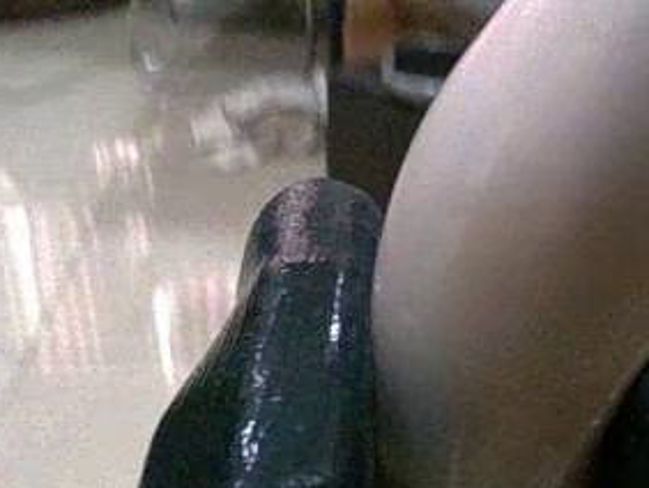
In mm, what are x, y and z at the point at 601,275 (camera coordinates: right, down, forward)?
(18, 2, 59)

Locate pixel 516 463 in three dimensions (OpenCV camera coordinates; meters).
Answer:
(0.014, 0.016, 0.069)

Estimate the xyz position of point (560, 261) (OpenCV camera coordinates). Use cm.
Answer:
(1.5, 0.1, 5.9)

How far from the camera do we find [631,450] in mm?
66

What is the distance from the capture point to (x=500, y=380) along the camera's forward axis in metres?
0.064

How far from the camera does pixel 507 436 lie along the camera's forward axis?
67mm

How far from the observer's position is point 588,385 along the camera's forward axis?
0.064 metres

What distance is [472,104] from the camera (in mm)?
63

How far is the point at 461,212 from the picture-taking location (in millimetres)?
63

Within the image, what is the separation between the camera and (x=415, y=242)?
6.7 cm

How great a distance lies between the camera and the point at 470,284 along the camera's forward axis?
0.063m

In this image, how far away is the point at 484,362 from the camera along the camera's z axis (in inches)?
2.52
